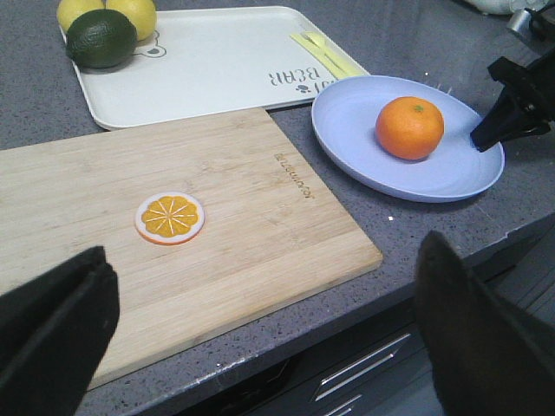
Q1. Relative to the spot at pixel (449, 189), how far back does the spot at pixel (363, 94) sit? I need it in centimeters.
A1. The extra depth of the spot at pixel (363, 94) over the spot at pixel (449, 189) is 9.9 cm.

Q2. Depth reading at the spot at pixel (230, 60)? I need it in centimeters.
A2. The distance between the lens and the spot at pixel (230, 60) is 59.7 cm.

Q3. depth of the spot at pixel (344, 322) relative to the spot at pixel (62, 293), how much more
I need it in centimeters.
A3. Seen from the camera, the spot at pixel (344, 322) lies further off than the spot at pixel (62, 293) by about 27.0 cm.

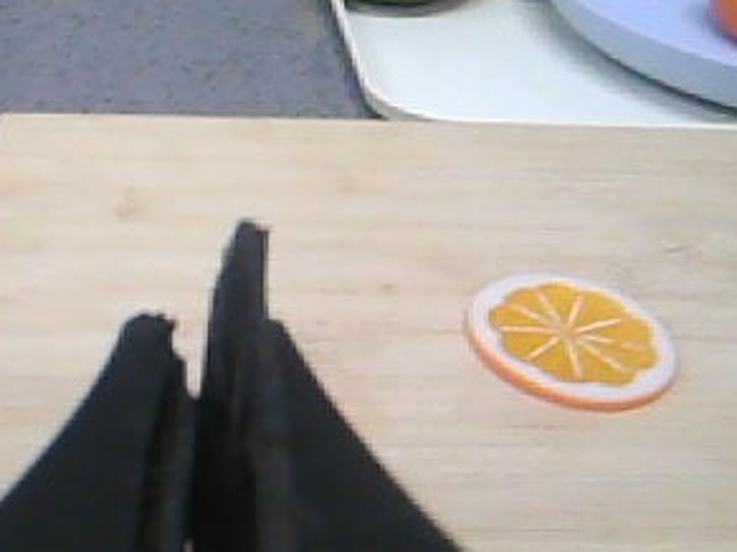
Q4. Depth reading at the spot at pixel (383, 414)? I need it in centimeters.
A4. The distance between the lens and the spot at pixel (383, 414) is 33.4 cm.

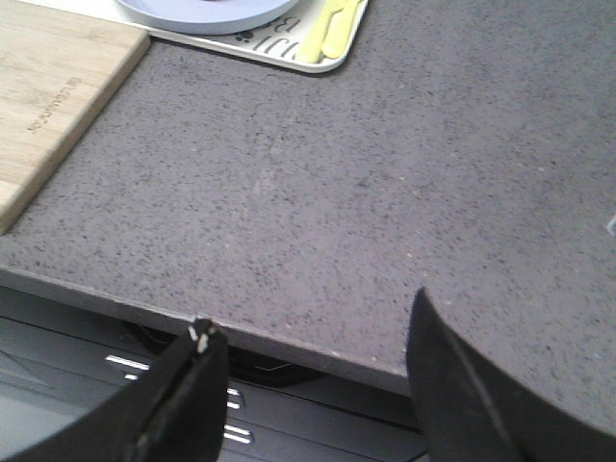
Q5. Depth reading at the spot at pixel (203, 254)? I need it in centimeters.
A5. The distance between the lens and the spot at pixel (203, 254) is 34.5 cm.

